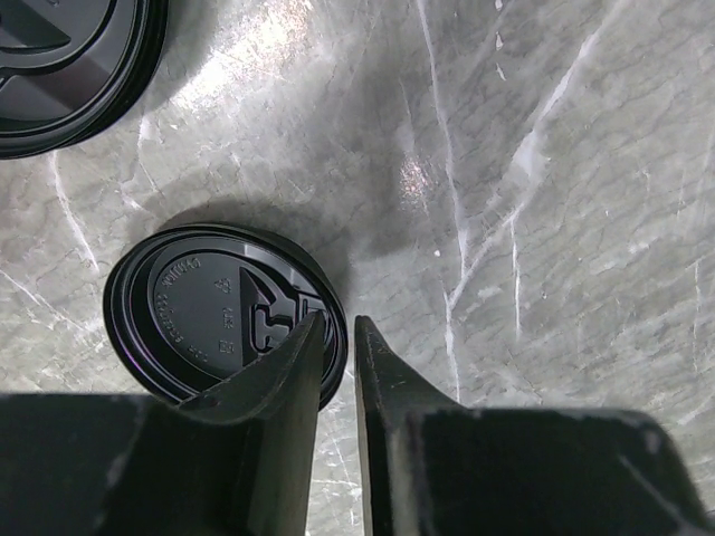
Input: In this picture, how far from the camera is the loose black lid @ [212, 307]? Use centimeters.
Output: 16.9 centimeters
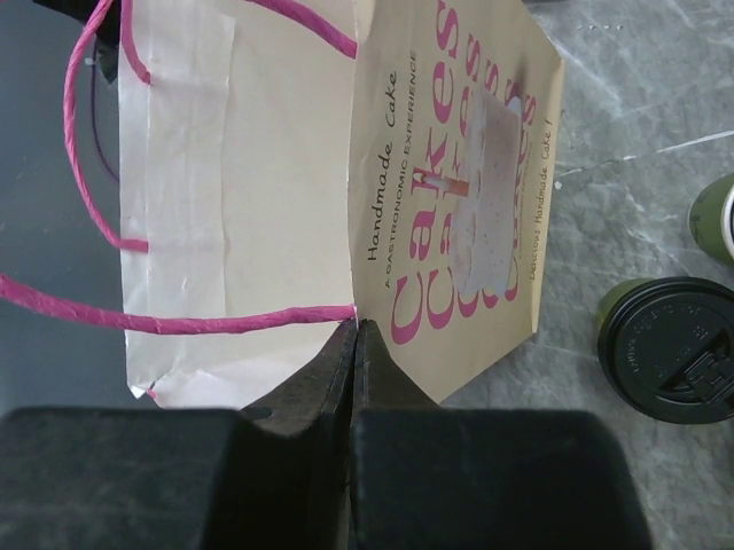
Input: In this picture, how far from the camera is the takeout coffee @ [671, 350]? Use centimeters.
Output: 26.4 centimeters
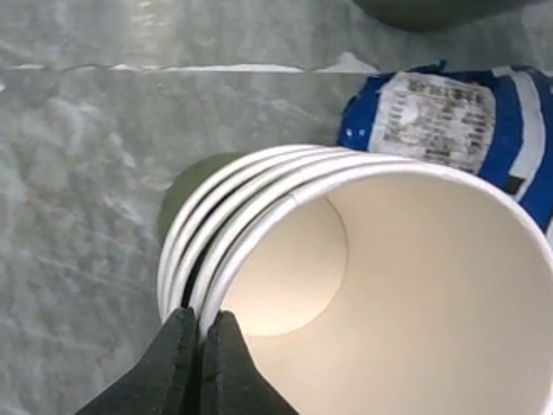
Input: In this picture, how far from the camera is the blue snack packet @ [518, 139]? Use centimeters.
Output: 28.7 centimeters
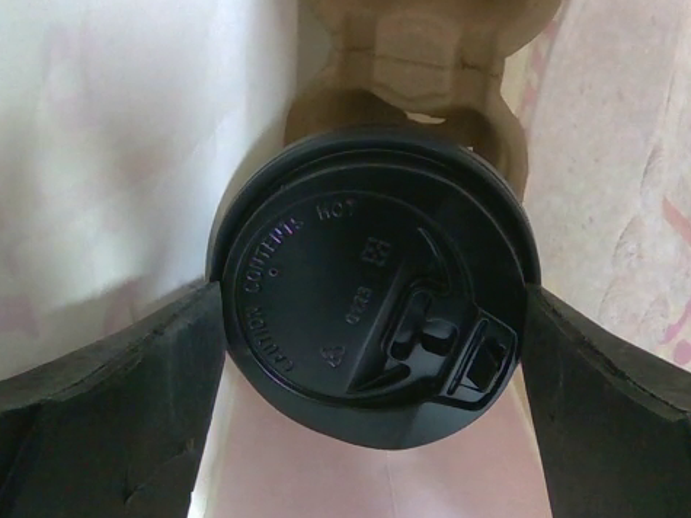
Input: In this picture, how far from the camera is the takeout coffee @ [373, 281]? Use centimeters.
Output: 14.2 centimeters
